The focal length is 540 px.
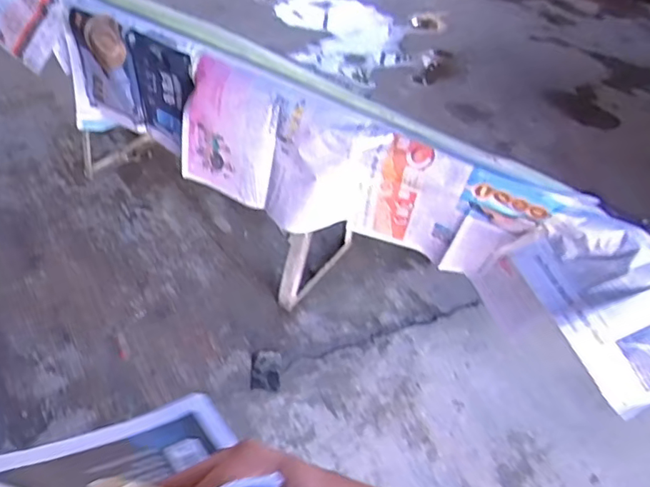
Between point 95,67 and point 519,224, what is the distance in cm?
126.9

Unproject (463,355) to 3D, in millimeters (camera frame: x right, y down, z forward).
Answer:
(420, 352, 1814)

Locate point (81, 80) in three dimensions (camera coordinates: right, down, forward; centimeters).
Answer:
(-79.7, -53.5, 164.6)

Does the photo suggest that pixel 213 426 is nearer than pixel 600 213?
Yes

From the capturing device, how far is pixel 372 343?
68.21 inches

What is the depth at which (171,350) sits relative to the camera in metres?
1.556

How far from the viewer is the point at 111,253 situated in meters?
1.745

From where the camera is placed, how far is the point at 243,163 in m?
1.434

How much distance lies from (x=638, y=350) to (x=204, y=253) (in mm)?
1237

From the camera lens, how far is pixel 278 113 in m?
1.302

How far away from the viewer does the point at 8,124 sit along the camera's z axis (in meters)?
2.244

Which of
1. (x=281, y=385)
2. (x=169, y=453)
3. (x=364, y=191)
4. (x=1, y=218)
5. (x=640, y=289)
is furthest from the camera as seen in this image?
(x=1, y=218)

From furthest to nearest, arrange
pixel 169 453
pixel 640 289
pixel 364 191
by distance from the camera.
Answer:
pixel 364 191 → pixel 640 289 → pixel 169 453

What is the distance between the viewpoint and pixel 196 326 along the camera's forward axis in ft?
5.366

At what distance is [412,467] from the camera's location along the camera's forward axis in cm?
158.0

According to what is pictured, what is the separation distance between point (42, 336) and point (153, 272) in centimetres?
40.5

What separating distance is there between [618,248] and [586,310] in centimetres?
13.4

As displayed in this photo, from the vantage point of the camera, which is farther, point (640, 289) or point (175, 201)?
point (175, 201)

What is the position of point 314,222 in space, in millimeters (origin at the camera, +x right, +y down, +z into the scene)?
(-38, -58, 1489)

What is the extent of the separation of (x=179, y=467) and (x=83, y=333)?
121.4 centimetres

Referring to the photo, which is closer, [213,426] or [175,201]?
[213,426]

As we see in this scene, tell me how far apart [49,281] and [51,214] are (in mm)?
313

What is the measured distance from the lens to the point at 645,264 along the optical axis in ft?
3.703
